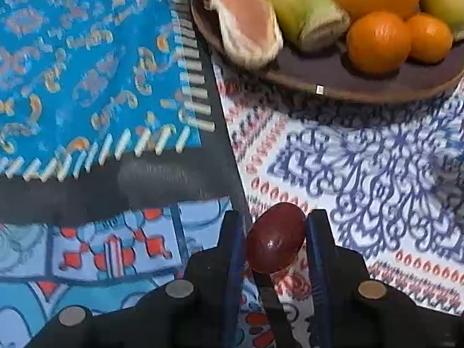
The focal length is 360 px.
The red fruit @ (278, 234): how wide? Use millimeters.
Best guess: 18 mm.
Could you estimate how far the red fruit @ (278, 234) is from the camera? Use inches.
4.7 in from the camera.
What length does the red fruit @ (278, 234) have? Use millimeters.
Roughly 27 mm at its longest.
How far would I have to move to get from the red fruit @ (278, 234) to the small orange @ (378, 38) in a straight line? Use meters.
0.118 m or so.
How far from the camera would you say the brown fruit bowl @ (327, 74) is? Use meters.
Its depth is about 0.196 m.
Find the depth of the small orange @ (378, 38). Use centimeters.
It's 18.1 cm away.
